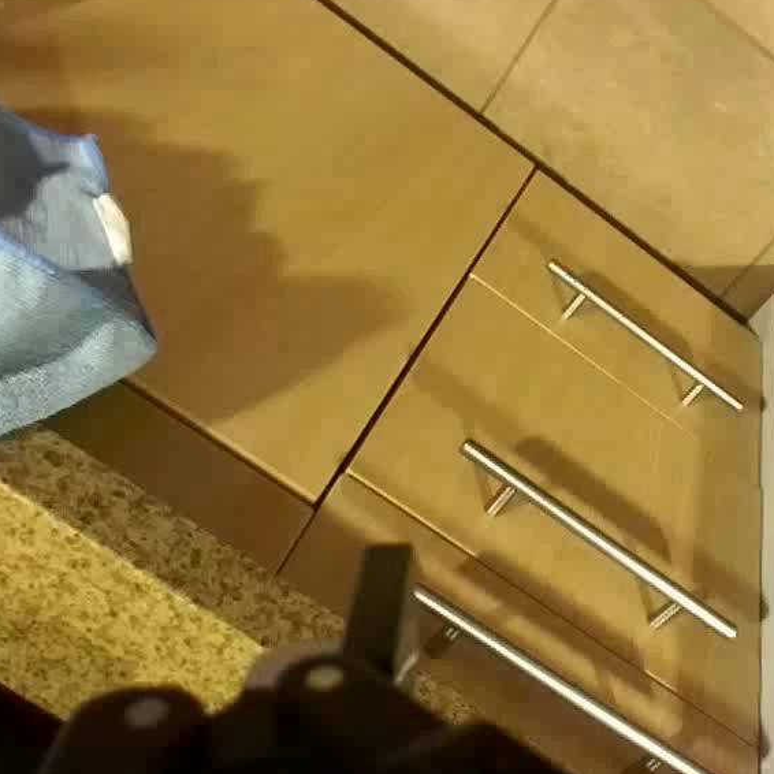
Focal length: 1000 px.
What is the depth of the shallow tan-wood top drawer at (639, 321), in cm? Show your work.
Physical size ≈ 30.4 cm
Opposite edges: (505, 221), (759, 411)
Size in the image = sqrt((759 - 505)^2 + (411 - 221)^2) = 317 px
Depth = focal length * physical size / size in the image = 1000 * 30.4 / 317 = 95.9 cm
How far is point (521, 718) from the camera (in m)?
0.52
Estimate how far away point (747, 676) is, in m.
0.66
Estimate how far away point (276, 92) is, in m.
0.82
